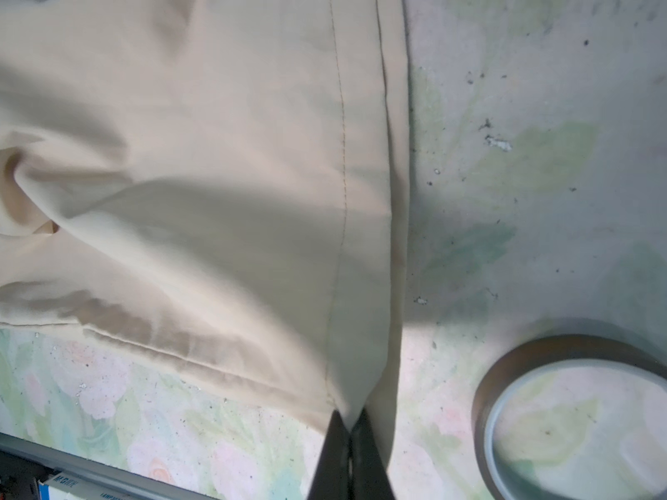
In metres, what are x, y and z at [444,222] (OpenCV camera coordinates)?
(0.055, -0.012, 0.137)

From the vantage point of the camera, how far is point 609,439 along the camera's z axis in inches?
4.73

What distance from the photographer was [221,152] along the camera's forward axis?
0.163 metres

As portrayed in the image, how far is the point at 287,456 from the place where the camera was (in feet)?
0.619

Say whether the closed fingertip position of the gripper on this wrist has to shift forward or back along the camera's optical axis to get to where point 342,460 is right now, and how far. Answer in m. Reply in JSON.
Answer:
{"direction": "back", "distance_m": 0.024}

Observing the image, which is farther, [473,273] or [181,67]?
[181,67]

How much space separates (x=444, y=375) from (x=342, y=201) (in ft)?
0.329

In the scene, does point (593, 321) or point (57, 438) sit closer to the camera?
point (593, 321)

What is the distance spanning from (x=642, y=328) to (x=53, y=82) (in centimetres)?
34.8

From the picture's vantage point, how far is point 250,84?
0.500 feet

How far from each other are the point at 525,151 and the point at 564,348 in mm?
83

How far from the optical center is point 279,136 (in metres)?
0.151

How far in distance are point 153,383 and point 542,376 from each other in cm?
26.6

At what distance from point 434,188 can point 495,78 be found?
5.0 cm

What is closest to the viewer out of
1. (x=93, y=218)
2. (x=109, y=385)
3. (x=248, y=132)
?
(x=248, y=132)

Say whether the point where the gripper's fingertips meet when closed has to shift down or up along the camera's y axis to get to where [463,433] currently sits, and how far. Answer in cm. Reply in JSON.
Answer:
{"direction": "down", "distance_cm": 3.8}

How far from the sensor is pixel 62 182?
0.199 meters

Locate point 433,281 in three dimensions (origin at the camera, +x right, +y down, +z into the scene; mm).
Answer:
(51, 15, 142)

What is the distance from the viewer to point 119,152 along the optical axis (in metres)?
0.186

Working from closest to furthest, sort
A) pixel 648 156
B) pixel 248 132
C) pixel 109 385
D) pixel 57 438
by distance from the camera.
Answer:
pixel 648 156 → pixel 248 132 → pixel 109 385 → pixel 57 438

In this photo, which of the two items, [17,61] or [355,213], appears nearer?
[355,213]

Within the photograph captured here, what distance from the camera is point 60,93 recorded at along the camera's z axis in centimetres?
19.5

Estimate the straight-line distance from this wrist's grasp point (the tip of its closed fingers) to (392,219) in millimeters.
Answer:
87

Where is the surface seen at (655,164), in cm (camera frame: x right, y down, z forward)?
(12.6, -3.2, 10.6)

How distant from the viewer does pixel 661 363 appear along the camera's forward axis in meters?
0.109

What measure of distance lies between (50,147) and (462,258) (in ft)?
0.877

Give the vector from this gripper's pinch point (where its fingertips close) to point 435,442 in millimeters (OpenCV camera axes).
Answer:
(53, 46, 57)
